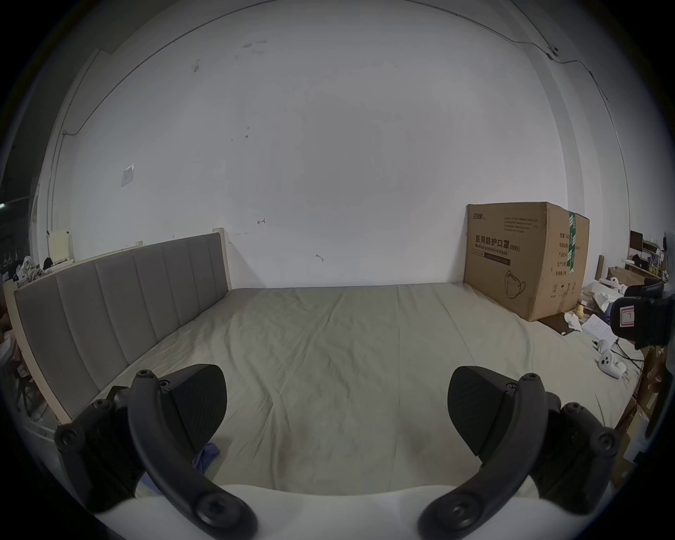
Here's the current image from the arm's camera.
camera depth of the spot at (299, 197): 105.4 cm
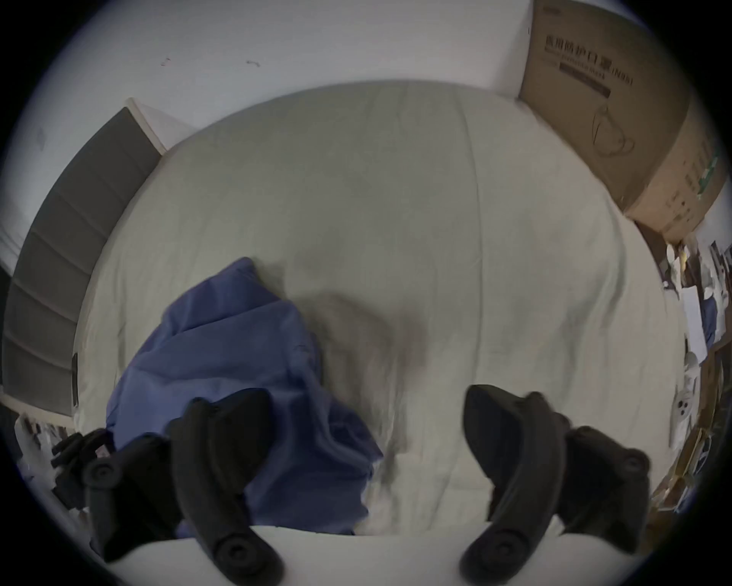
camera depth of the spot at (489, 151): 26.3 cm
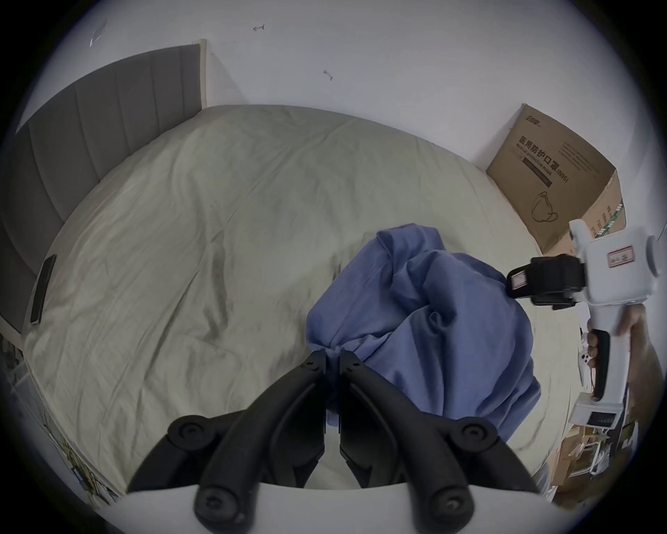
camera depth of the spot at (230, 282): 18.7 cm
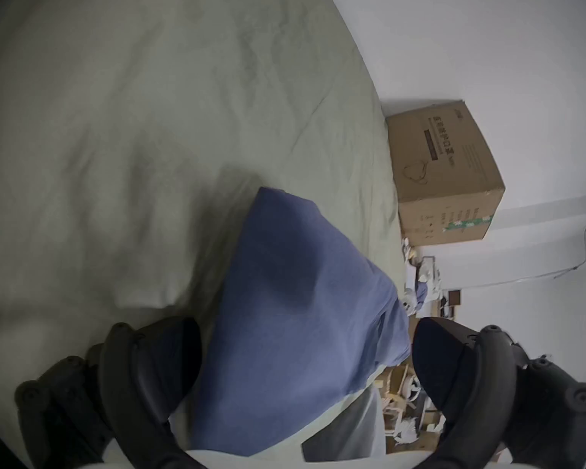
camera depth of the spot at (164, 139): 8.0 cm
